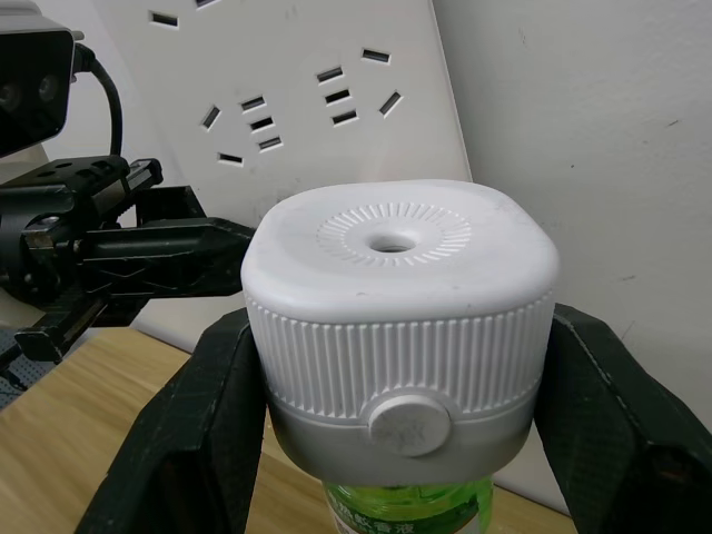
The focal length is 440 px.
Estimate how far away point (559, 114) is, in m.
0.143
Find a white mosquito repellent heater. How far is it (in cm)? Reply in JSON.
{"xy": [401, 289], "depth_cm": 6.5}
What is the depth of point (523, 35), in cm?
13.4
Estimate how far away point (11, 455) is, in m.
0.433
